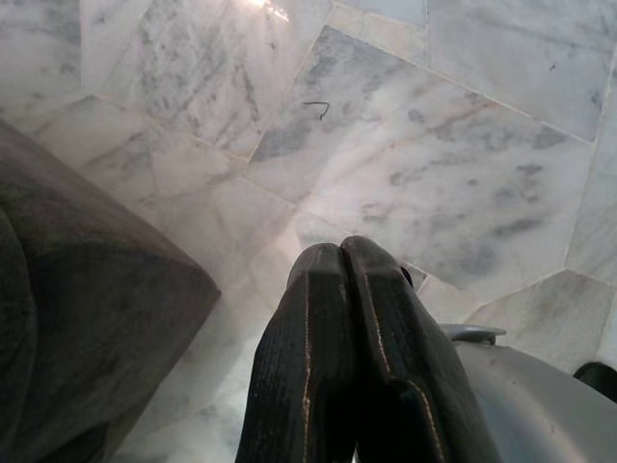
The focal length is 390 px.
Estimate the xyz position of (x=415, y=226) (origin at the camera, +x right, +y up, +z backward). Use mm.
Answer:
(174, 12, -655)

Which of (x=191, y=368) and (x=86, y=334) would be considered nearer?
(x=86, y=334)

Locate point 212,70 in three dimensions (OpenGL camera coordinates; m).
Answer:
(-0.182, 0.297, -0.707)

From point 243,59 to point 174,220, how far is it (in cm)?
31.7

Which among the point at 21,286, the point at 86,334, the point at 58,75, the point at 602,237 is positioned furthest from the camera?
the point at 58,75

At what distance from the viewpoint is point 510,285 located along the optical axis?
638mm

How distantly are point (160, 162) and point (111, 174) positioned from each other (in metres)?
0.099

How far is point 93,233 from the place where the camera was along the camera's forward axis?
25.1 centimetres

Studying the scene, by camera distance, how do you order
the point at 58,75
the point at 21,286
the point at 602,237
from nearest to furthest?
1. the point at 21,286
2. the point at 602,237
3. the point at 58,75

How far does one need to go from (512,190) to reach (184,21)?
66.4 cm

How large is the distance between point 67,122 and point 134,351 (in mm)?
572

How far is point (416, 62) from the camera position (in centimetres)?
67.4

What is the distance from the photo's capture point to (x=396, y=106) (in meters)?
0.671

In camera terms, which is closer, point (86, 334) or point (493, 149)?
point (86, 334)

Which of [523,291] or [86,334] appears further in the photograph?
[523,291]

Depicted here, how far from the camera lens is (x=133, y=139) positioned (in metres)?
0.717

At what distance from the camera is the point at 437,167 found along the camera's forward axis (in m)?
0.659

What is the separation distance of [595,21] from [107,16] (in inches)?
34.96

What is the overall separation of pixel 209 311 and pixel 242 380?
0.444 ft

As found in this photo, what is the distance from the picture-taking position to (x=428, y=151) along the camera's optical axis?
662 millimetres

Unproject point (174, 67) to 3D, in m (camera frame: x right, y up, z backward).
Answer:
(-0.255, 0.309, -0.717)

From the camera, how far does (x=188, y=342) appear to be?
0.612 m

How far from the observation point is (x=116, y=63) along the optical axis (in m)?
0.734
